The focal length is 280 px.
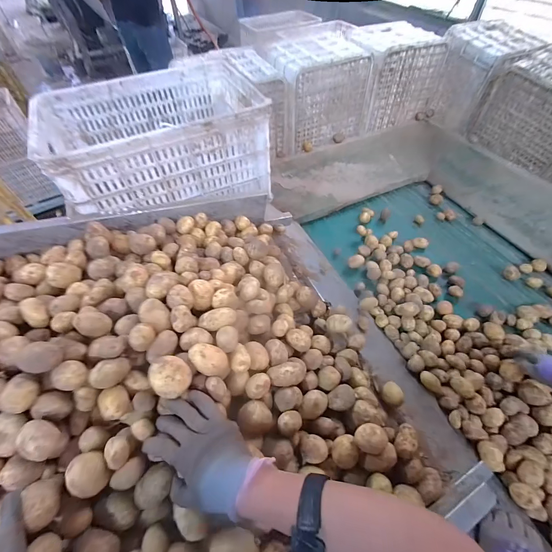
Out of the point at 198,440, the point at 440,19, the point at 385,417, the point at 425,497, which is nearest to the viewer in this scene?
the point at 198,440

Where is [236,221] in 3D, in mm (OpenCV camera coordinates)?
(-110, -153, 789)

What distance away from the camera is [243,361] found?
1.490 feet

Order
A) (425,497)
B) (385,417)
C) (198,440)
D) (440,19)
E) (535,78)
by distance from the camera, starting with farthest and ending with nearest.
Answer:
1. (440,19)
2. (535,78)
3. (385,417)
4. (425,497)
5. (198,440)

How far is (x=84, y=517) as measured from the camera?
356 mm

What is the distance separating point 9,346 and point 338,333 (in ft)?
1.820

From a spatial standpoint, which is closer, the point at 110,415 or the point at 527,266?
the point at 110,415

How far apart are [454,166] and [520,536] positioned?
3.914ft

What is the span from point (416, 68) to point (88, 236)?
134.1 centimetres

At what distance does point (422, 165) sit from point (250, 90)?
832 millimetres

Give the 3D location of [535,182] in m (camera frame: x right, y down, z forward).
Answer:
(0.913, -0.329, 0.993)

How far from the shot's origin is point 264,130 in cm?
70.2

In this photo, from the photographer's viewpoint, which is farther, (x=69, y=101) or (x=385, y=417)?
(x=69, y=101)

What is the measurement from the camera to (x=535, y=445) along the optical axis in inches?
25.64

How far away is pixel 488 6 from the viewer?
5.315 ft

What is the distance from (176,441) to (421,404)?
561mm

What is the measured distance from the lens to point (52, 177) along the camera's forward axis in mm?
573

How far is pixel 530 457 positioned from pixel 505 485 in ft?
0.270

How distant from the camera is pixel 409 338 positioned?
0.795 meters

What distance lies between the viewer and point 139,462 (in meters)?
0.380

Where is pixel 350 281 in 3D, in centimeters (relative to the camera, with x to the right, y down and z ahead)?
(25.5, 1.8, 96.1)

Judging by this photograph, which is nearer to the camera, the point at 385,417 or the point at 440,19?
the point at 385,417

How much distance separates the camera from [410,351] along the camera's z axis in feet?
2.471
